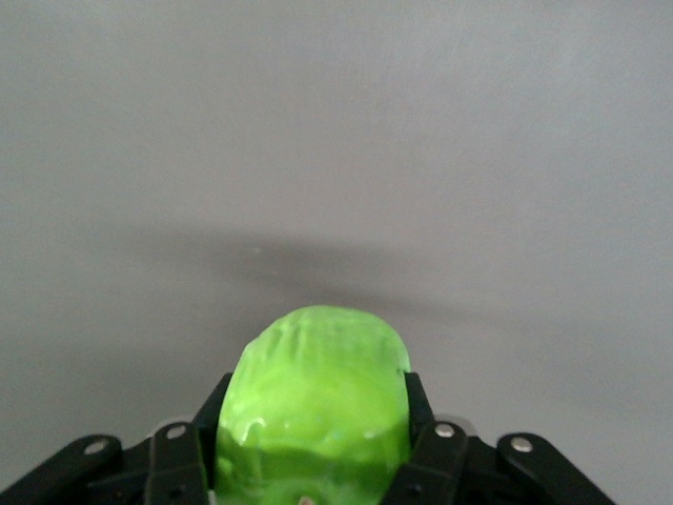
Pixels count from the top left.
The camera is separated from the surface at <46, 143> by 35.7 cm.
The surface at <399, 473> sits 8.8 cm from the camera.
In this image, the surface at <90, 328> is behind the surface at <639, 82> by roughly 9.8 cm.
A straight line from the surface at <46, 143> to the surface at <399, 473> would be 40.9 cm long.
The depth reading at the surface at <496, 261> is 34.3 cm.
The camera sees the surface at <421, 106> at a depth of 32.0 cm.
